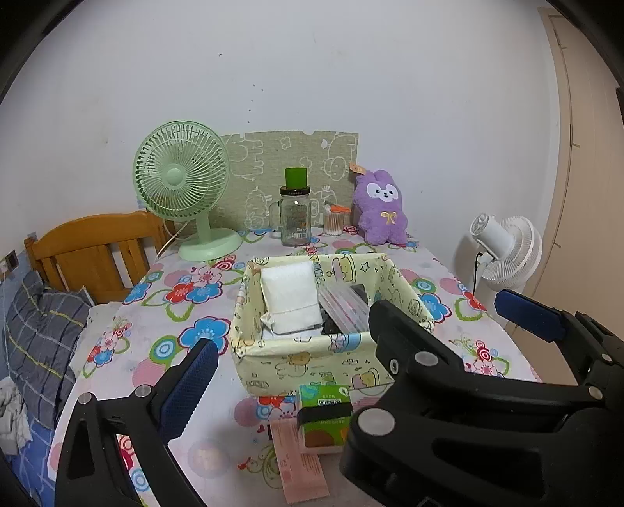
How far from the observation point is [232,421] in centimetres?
21.2

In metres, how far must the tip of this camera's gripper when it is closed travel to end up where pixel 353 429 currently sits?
0.090

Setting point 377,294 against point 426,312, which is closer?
point 426,312

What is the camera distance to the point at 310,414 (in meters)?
0.195

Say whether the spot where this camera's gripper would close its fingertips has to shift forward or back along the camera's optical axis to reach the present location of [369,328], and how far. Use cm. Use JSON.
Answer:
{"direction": "back", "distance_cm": 2.8}

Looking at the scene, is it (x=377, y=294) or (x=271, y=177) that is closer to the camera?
(x=377, y=294)

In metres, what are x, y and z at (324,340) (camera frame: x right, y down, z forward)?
(0.008, 0.056, 0.193)

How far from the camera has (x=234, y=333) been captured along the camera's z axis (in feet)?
0.646

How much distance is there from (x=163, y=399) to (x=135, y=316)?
388mm

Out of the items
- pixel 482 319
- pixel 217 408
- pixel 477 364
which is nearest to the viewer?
pixel 217 408

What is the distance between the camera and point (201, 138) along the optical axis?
0.361 metres

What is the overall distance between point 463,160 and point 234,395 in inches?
34.89

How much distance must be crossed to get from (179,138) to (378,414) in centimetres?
48.8

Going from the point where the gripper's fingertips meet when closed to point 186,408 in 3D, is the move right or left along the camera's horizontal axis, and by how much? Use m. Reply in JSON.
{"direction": "left", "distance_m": 0.049}

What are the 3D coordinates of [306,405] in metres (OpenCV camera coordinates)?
(-0.008, 0.126, 0.204)

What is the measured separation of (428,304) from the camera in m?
0.385

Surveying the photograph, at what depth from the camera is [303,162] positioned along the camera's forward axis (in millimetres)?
609

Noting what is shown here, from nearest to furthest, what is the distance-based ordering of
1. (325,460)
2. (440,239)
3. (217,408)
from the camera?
(325,460), (217,408), (440,239)

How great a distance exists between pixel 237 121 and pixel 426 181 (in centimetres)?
58.9

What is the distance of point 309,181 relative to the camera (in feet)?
2.099

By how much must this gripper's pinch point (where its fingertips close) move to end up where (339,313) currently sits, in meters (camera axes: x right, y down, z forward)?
(0.028, 0.010, 0.131)

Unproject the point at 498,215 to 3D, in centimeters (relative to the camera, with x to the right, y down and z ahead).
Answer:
(75.4, -23.6, 75.4)

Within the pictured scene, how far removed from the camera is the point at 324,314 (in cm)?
31.7

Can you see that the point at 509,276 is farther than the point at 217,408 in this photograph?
Yes

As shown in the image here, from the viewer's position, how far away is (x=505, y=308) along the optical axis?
12.0cm

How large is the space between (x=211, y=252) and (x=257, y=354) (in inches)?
15.95

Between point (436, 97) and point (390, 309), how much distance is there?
78.5cm
